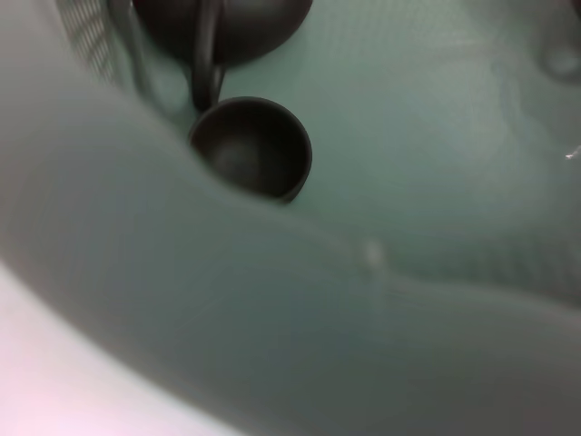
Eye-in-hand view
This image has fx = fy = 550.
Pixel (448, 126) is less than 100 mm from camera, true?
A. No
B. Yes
A.
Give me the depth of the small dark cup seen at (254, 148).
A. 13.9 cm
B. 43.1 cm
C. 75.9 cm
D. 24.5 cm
D.
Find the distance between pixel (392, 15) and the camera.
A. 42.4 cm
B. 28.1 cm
B.
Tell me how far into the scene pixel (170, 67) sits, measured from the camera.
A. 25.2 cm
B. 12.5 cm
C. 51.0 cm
A.
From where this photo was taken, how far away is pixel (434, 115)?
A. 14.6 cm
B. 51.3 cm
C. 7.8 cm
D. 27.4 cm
D.
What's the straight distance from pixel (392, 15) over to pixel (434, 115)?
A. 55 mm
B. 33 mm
A.
